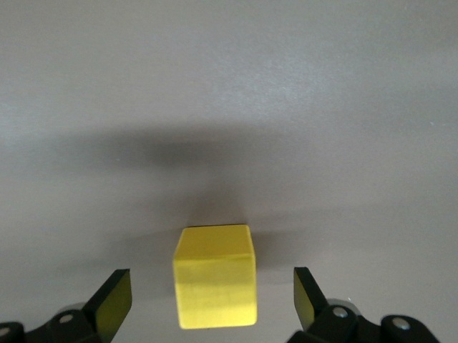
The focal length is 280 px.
width across the yellow block - 5.0 centimetres
the yellow block distance to camera - 17.1 centimetres
